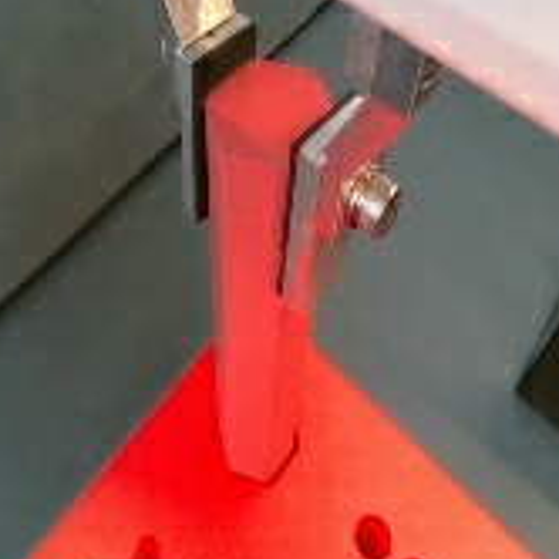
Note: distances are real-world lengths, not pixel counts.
Prompt: Estimate the distance that separates pixel (35, 223) and pixel (11, 436). No need to be exact.
Response: 10 cm.

Prompt: Is pixel (35, 223) nearer the camera than pixel (193, 533), or is it the reverse?
Response: Pixel (193, 533).

Prompt: From where the camera sits, does pixel (11, 436) lie nearer than pixel (375, 116)?
Response: No.

Prompt: Is pixel (503, 513) at less than 13 cm from the camera?
Response: No.

Prompt: For this photo, is pixel (493, 331) or pixel (287, 348) closer to the camera?
Response: Pixel (287, 348).

Prompt: How far apart, point to point, are pixel (493, 331) and pixel (503, 513)? No need to be exact.
Response: 9 cm.

